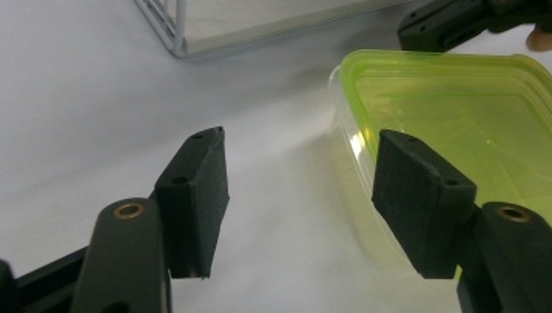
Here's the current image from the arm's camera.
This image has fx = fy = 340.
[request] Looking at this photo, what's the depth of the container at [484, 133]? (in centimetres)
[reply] Approximately 18.9 centimetres.
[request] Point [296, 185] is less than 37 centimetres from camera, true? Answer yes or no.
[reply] yes
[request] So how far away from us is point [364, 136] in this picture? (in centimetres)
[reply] It's about 14.3 centimetres away.
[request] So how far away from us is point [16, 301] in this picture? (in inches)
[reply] The depth is 2.4 inches.
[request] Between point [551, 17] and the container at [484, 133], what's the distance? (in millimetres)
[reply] Close to 62 millimetres.
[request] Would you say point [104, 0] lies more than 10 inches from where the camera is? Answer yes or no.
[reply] no
